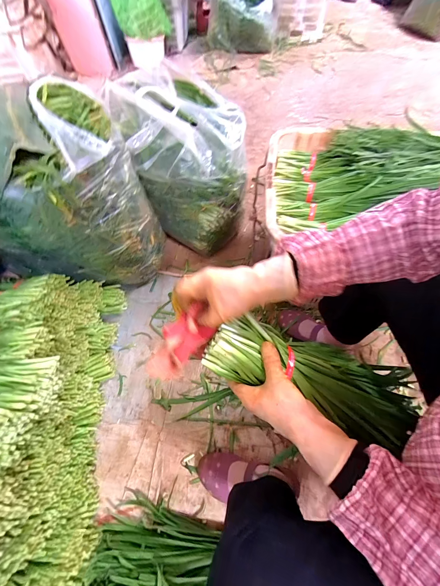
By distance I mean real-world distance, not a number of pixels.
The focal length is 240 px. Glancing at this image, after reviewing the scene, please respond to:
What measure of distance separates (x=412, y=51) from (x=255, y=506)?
106.04 inches

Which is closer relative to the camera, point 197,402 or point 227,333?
point 227,333

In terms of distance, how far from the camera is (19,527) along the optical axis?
1.419ft

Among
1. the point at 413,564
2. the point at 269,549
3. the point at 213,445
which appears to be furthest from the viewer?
the point at 213,445

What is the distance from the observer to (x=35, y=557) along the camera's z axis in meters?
0.433

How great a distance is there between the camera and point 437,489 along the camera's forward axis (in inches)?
10.48

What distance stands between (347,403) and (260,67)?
86.51 inches

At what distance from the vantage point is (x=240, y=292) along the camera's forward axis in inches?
12.56

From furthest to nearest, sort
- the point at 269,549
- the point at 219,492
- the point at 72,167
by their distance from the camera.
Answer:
the point at 219,492
the point at 72,167
the point at 269,549

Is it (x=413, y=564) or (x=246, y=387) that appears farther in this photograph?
(x=246, y=387)

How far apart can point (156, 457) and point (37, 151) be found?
74.2 centimetres

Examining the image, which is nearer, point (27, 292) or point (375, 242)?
point (375, 242)

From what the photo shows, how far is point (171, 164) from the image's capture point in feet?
2.285

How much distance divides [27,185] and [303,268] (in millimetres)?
544

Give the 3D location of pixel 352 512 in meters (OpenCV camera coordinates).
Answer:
(0.127, 0.210, 0.232)

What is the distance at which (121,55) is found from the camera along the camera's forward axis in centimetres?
175.2

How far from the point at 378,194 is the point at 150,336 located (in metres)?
0.744

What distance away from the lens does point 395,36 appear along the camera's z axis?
5.751 feet

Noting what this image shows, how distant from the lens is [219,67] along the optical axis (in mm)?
1697

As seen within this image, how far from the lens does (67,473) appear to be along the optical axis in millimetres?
536

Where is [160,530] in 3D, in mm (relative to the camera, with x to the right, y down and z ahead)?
(-133, 528, 538)

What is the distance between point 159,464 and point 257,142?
145.8 centimetres

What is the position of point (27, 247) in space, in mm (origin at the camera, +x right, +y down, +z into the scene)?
(-475, -112, 598)
